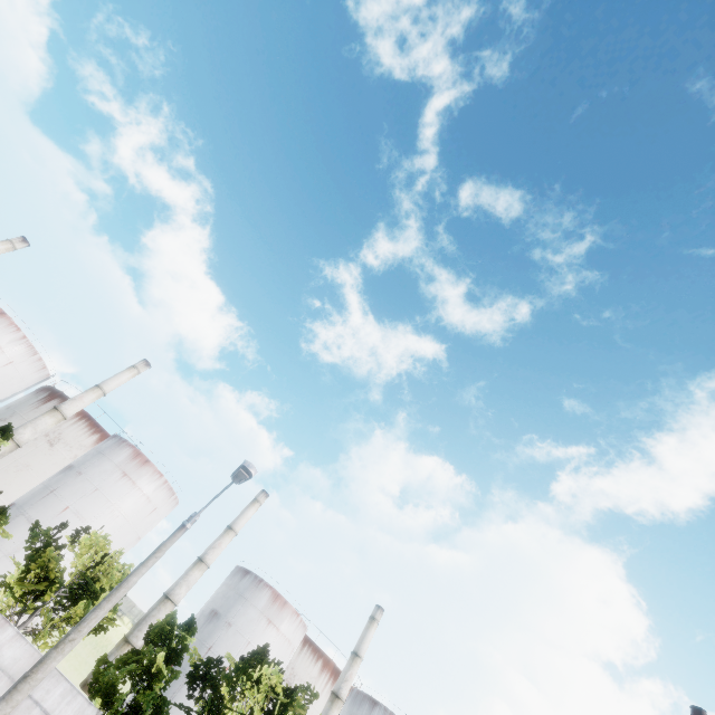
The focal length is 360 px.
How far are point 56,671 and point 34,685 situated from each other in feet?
32.7

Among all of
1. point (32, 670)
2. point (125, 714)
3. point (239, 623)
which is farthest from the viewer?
point (239, 623)

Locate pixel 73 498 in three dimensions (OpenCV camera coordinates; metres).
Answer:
(-31.41, 15.61, 39.50)

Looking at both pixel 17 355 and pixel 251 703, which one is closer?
pixel 251 703

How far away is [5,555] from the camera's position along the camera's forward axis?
34.9m

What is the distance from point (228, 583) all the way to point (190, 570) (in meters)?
6.53

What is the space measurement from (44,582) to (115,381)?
118 feet

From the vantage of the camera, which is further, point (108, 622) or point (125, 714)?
point (125, 714)

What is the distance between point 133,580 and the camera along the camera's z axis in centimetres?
923

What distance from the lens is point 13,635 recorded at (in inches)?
555

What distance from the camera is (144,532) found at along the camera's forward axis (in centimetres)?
4469

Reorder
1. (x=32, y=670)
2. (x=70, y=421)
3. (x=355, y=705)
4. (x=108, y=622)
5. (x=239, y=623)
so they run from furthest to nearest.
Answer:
(x=70, y=421) → (x=355, y=705) → (x=239, y=623) → (x=108, y=622) → (x=32, y=670)

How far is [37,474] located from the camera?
219ft

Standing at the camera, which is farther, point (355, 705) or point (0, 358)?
point (355, 705)

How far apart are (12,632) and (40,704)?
2860mm

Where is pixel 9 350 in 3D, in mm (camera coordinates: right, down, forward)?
(-42162, -880, 43312)

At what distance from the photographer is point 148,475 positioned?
44.0m

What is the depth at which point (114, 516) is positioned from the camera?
40.8m

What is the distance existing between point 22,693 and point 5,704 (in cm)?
27

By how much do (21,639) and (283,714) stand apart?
44.3 feet

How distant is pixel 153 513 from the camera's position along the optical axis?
44562mm

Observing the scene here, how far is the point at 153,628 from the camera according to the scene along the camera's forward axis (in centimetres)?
2045

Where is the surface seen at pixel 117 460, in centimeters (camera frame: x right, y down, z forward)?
(-2903, 1252, 4331)
